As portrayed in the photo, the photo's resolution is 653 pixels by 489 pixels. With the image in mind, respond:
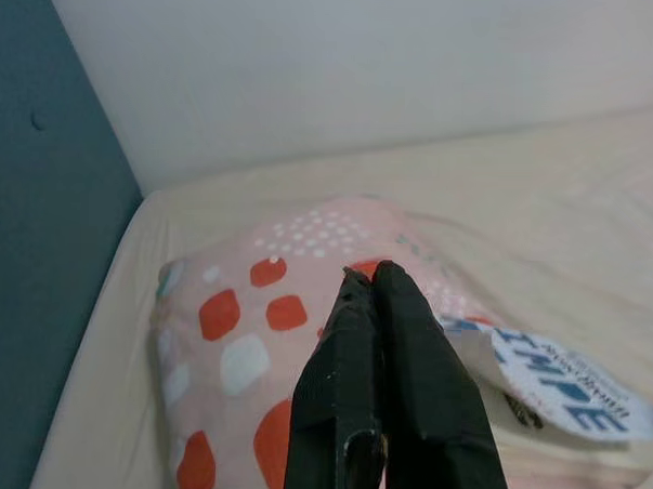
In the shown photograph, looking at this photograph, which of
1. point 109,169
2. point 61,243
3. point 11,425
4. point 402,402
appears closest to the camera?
point 402,402

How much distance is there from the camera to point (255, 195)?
857 millimetres

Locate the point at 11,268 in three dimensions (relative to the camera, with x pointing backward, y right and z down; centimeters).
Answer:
(-51.2, -36.5, 2.8)

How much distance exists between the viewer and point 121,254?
2.545ft

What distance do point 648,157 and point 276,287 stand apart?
2.606 feet

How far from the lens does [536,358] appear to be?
380 millimetres

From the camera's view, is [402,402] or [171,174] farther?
[171,174]

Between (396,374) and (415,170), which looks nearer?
(396,374)

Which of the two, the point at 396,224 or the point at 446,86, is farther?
the point at 446,86

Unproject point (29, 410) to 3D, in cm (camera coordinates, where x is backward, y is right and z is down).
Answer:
(-50.4, -33.8, 18.9)

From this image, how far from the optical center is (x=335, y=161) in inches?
36.48

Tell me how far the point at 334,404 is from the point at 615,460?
348 millimetres

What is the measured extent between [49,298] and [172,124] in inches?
17.24

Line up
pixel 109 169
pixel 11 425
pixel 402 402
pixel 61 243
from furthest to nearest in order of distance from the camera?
1. pixel 109 169
2. pixel 61 243
3. pixel 11 425
4. pixel 402 402

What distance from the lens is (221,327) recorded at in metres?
0.421

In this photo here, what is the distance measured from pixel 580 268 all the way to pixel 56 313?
0.716 metres

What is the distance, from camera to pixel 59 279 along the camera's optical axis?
600mm

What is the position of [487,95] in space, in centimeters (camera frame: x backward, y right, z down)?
(-91.6, 33.5, -30.9)

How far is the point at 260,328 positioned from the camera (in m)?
0.400

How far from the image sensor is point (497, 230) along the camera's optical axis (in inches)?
27.85

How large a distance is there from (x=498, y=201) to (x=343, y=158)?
32.6 cm

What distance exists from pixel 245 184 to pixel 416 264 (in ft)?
1.698

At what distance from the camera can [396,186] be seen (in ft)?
2.713
